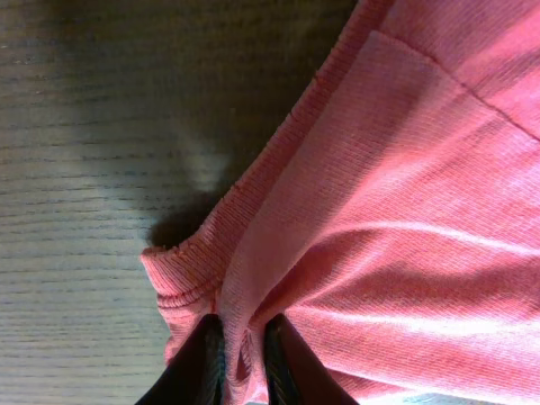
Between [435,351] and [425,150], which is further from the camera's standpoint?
[435,351]

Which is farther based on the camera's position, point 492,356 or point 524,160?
point 492,356

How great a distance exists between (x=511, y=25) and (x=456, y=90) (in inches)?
0.51

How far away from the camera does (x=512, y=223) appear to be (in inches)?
3.56

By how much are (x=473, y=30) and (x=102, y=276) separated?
0.109m

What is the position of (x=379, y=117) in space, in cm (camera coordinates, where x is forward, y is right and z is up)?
(7.5, 2.2, 1.7)

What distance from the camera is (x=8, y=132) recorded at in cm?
8.2

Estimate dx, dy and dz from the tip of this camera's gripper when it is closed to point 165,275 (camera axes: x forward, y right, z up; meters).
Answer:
(0.003, -0.021, 0.014)

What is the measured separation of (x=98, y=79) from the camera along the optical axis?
76 mm

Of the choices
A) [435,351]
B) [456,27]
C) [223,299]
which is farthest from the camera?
[435,351]

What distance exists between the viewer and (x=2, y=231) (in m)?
0.097

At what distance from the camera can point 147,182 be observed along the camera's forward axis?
0.294 feet

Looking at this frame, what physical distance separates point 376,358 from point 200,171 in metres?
0.081

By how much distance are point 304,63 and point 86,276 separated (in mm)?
86

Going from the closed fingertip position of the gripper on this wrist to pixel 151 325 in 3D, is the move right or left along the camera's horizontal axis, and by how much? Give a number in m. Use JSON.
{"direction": "left", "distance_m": 0.032}

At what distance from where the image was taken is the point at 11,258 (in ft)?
0.336

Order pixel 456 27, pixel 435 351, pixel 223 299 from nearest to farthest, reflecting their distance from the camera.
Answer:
pixel 456 27
pixel 223 299
pixel 435 351

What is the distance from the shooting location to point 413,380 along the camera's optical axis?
120 mm

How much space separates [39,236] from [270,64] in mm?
79

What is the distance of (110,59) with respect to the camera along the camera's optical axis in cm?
7.4

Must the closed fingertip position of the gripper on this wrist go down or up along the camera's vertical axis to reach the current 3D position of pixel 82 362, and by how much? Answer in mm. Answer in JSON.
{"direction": "down", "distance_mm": 25}

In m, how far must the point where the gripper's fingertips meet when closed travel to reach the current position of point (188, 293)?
0.018

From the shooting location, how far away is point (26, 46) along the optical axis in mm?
72

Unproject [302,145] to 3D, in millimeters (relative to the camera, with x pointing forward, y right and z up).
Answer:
(81, 7, 12)

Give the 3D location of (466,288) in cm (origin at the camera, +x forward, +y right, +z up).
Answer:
(10.1, 5.2, -2.3)

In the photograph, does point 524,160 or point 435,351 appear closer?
point 524,160

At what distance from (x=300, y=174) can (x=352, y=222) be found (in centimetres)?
1.9
